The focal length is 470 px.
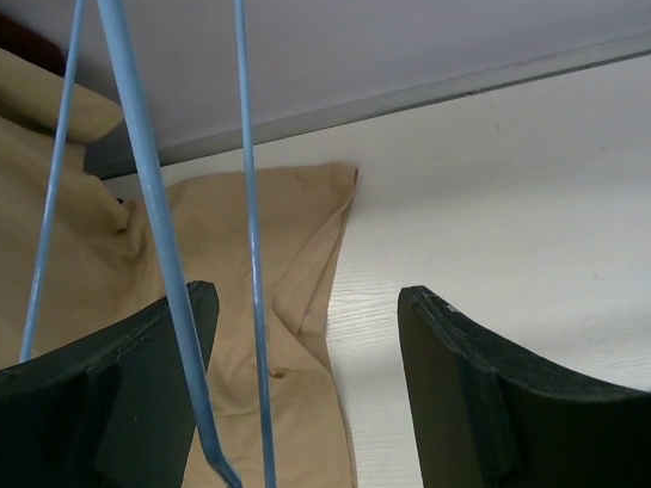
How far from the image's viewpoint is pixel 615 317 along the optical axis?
413mm

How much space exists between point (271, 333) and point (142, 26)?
307 millimetres

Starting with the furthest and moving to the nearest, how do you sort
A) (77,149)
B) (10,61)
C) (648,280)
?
(77,149)
(648,280)
(10,61)

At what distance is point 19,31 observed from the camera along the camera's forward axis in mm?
394

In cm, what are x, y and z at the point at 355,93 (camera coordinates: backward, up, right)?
(-53.8, 17.4, 3.4)

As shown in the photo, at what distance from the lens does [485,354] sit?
0.09 m

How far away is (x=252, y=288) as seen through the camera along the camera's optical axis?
1.570 ft

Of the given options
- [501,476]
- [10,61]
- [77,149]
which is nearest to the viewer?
[501,476]

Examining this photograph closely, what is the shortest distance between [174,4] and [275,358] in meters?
0.33

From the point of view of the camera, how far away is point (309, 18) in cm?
42.5

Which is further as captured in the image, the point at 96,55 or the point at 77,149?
the point at 77,149

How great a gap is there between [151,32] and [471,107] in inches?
12.96

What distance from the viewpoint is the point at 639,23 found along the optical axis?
1.558 feet

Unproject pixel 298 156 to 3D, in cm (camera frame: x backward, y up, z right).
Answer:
(-53.2, 9.9, -3.1)

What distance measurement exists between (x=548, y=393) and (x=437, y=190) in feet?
1.43

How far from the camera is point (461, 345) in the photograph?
0.305 feet

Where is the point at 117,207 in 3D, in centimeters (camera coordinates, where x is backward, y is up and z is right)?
(-49.4, 4.0, -22.2)

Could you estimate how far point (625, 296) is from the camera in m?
0.42

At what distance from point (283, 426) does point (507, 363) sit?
401 millimetres

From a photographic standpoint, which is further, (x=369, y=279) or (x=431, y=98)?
(x=431, y=98)

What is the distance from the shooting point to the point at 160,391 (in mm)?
103

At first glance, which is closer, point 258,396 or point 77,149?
point 258,396

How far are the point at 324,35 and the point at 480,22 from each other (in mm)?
154
